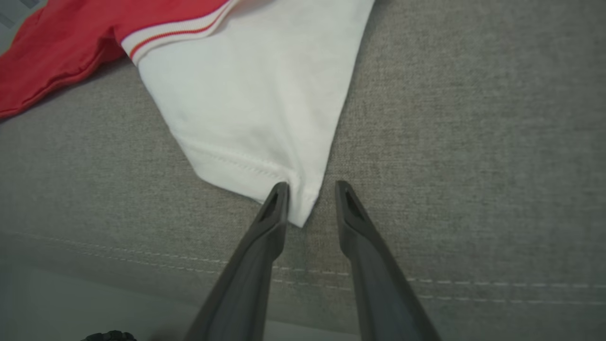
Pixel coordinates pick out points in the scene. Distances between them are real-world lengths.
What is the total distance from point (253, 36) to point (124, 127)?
9.3cm

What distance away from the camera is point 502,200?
8.2 centimetres

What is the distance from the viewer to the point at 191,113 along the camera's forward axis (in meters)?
0.115

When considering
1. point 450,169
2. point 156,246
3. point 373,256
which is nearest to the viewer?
point 373,256

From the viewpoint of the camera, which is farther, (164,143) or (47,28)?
(47,28)

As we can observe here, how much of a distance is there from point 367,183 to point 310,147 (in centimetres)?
2.8

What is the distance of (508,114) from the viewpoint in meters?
0.085

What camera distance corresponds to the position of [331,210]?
0.098 meters

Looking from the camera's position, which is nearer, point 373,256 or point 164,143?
point 373,256

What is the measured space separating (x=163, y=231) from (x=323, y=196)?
0.086 metres

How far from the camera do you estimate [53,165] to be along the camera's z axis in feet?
0.485

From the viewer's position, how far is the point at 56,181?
0.144m

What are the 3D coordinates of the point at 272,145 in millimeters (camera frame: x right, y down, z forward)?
(-14, -10, 104)

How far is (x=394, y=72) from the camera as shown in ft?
0.328

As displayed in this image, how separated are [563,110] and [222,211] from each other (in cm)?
14.2

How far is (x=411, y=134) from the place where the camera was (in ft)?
0.306

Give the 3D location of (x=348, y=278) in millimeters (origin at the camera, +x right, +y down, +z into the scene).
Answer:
(18, 45, 95)

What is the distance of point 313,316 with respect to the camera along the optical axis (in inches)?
3.84

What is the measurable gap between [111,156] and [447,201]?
174 millimetres

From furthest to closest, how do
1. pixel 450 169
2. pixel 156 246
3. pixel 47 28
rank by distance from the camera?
pixel 47 28 > pixel 156 246 > pixel 450 169

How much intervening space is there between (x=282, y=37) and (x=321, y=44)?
0.020 m

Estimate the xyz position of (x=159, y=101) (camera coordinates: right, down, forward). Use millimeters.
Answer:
(-73, -34, 118)
